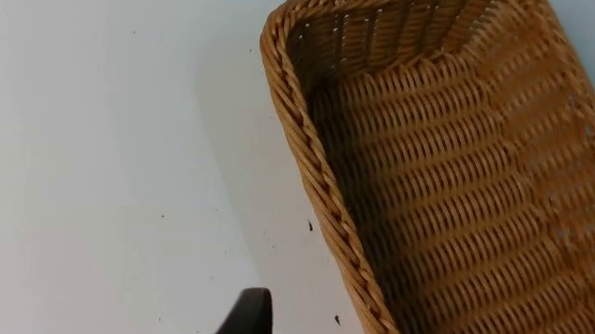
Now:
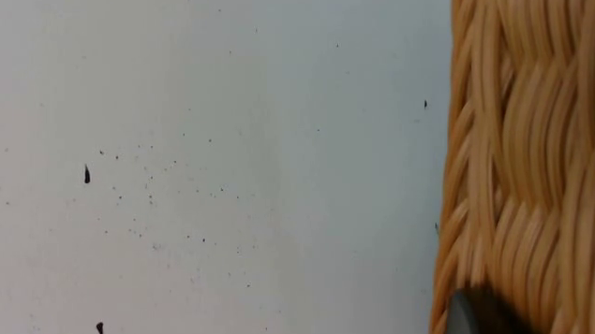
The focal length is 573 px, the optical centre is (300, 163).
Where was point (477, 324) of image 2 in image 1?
on the gripper
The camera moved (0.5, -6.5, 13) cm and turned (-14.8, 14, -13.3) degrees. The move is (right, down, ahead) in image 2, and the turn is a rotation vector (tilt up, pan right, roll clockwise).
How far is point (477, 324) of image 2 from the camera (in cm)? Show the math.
Same point in image 1: it moves with the camera, so can't triangulate
Depth by eye ~ 9.6 cm
